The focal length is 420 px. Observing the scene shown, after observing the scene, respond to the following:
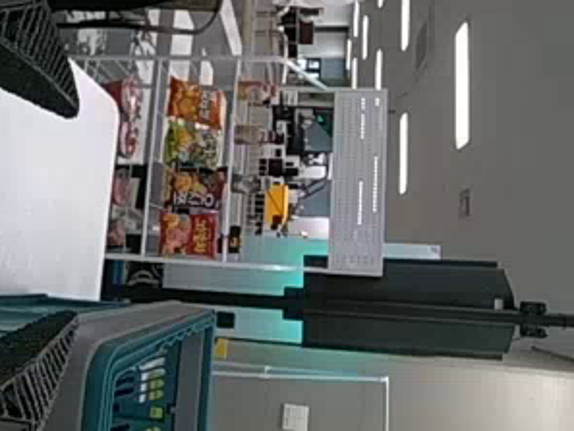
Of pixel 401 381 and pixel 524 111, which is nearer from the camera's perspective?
pixel 401 381

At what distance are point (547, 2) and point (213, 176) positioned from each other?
299.2cm

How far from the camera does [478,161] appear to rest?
3.966 metres

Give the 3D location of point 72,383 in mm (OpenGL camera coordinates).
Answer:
(-112, -88, -207)

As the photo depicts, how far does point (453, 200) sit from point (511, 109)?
3.783ft

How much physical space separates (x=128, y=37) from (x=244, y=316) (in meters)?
1.576

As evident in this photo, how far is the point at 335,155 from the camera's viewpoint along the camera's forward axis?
5.249ft

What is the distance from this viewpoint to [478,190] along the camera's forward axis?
390.9 cm

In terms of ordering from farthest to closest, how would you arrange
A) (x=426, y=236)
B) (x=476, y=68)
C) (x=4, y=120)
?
(x=426, y=236), (x=476, y=68), (x=4, y=120)

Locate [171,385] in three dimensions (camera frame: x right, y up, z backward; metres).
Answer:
(-0.141, -0.207, -0.496)

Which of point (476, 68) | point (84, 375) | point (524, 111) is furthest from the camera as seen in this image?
point (476, 68)

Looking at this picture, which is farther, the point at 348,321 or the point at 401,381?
the point at 401,381

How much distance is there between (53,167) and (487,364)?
221.5 centimetres

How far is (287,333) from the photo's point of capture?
220.7 cm

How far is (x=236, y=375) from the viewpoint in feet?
6.998

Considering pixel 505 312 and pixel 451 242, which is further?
pixel 451 242

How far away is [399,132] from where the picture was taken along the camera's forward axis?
644.0 centimetres

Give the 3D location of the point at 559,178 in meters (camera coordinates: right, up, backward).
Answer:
(1.712, 0.234, -2.829)

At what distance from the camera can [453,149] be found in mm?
4554

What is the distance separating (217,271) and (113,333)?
205.7 centimetres

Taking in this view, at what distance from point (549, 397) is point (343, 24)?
5387mm

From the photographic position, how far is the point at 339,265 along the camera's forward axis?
154.7 cm

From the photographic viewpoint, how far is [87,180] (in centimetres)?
60.6
